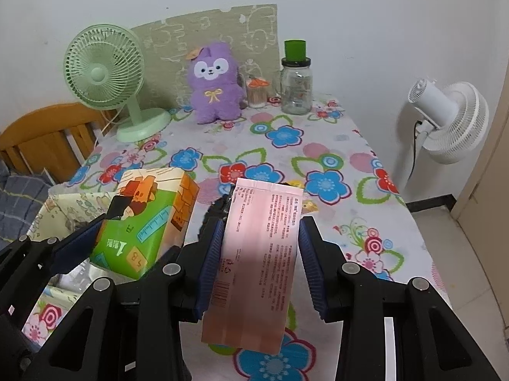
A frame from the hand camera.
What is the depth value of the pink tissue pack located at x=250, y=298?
approx. 10.2 cm
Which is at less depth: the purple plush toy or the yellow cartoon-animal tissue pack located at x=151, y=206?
the yellow cartoon-animal tissue pack
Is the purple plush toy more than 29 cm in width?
no
